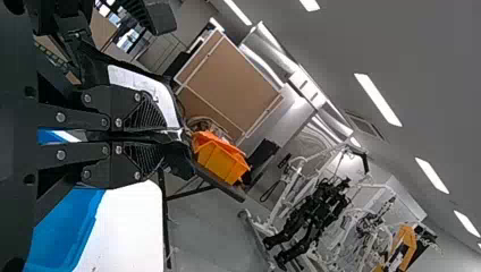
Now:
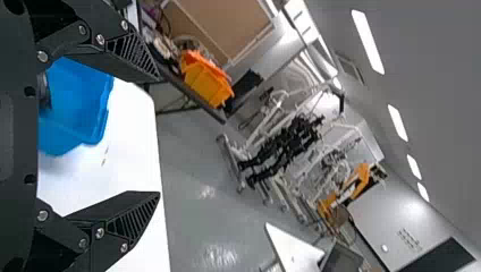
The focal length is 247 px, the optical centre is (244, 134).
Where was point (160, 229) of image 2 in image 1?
out of view
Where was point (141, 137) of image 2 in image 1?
[142, 240]
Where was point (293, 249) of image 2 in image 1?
out of view
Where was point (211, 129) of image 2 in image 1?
[231, 206]
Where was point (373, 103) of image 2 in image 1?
[399, 158]
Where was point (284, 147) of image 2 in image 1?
[312, 217]
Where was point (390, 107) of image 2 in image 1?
[419, 160]
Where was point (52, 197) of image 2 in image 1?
out of view
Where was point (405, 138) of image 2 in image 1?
[445, 191]
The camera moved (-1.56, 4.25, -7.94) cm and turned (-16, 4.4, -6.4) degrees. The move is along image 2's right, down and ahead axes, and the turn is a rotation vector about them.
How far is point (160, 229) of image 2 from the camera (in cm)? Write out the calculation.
Same point in image 1: out of view, so can't triangulate
Depth by eye: about 47.5 cm
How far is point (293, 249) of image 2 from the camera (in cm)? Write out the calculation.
Same point in image 1: out of view, so can't triangulate
Depth by eye: about 112.0 cm
